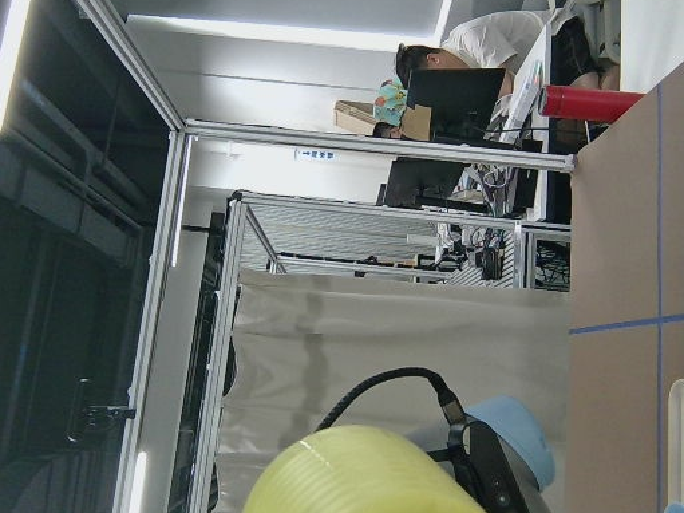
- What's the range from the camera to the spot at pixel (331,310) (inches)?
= 77.6
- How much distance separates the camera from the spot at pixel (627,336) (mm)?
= 1079
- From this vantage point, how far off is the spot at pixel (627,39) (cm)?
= 143.2
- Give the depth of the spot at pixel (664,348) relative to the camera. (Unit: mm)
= 947
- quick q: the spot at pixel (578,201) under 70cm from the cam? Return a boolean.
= false
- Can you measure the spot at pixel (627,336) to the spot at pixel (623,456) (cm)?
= 20.1
